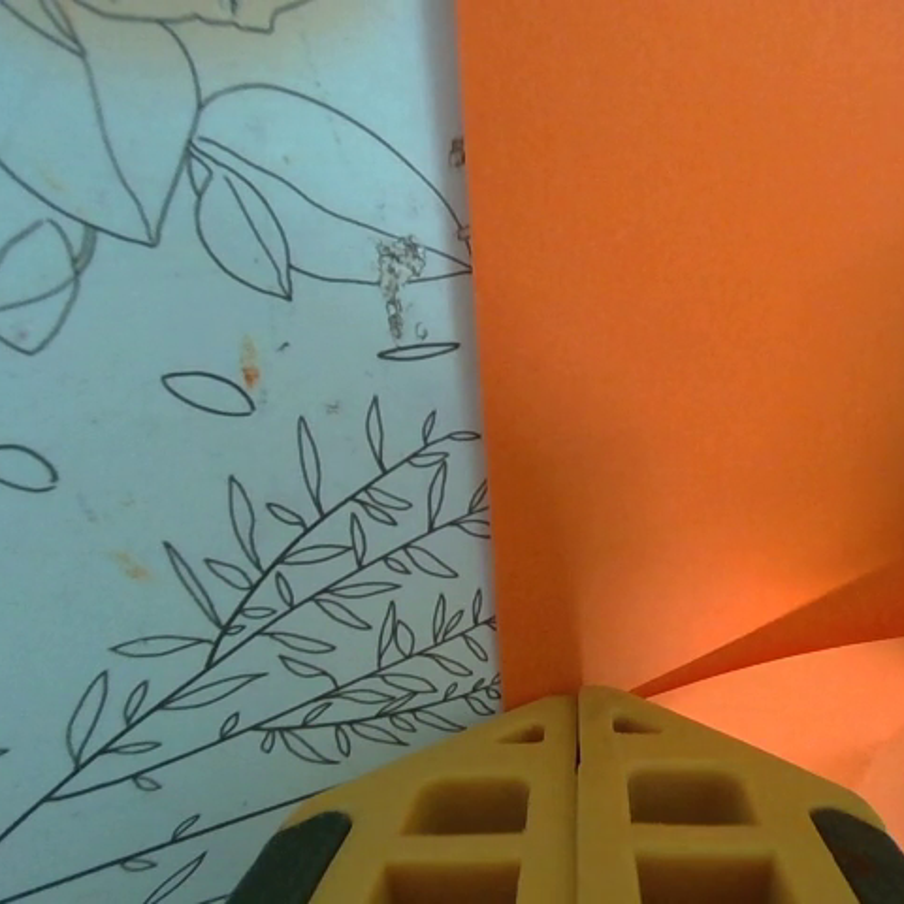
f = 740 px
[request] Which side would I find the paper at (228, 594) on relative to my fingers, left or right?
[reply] Left, I think.
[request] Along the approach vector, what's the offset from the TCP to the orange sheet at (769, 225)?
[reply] Still 0.020 m.
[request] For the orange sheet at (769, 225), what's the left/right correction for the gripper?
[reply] Maybe 0.022 m to the right.
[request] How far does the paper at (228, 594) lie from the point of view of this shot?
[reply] Roughly 0.070 m from the viewpoint.
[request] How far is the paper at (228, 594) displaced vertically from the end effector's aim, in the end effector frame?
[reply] 0.030 m up.
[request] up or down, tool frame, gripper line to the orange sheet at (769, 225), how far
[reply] 0.059 m up.
